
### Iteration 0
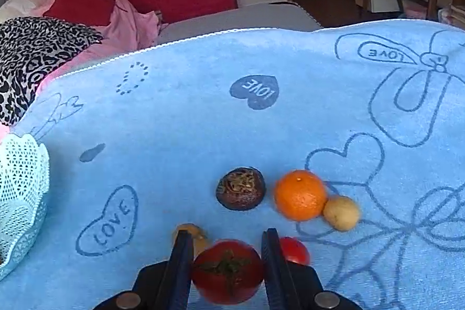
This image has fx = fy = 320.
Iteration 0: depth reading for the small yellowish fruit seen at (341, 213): 22 centimetres

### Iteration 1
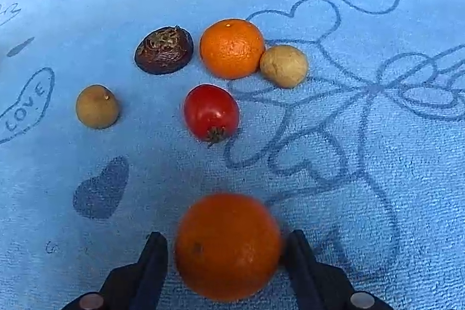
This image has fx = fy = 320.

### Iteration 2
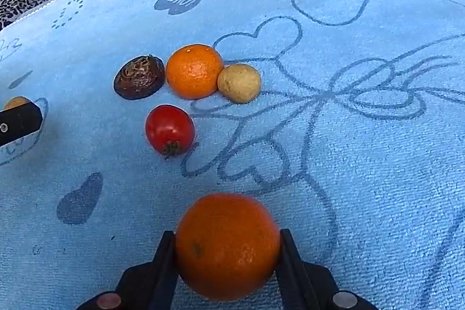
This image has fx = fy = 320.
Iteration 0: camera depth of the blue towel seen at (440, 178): 23 centimetres
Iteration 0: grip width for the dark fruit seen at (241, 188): 4 centimetres
